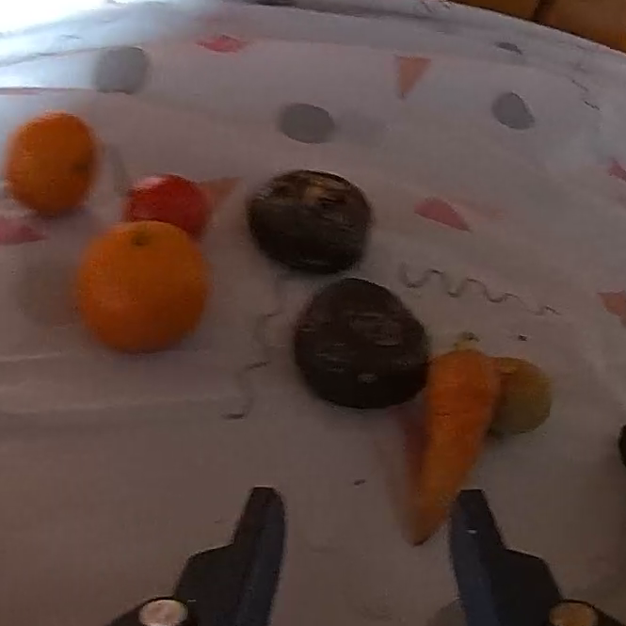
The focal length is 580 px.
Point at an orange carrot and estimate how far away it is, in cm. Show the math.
Position in the image: (460, 380)
Edges: (432, 534), (471, 348)
Size in the image = sqrt((471 - 432)**2 + (534 - 348)**2) = 190 px
True size ~ 5.5 cm
Depth = focal length * true size / size in the image = 580 * 5.5 / 190 = 16.8 cm
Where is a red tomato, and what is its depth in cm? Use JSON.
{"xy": [162, 198], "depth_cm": 18.8}
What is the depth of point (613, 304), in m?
0.255
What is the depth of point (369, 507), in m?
0.159
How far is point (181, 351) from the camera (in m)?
0.175
